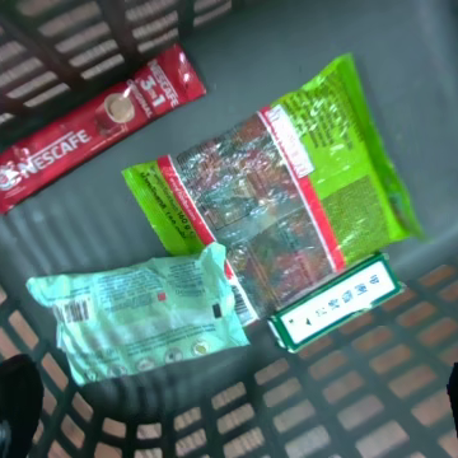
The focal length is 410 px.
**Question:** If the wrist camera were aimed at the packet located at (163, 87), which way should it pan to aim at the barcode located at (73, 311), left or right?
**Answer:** left

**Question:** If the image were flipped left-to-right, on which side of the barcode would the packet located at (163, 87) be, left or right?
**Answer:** left

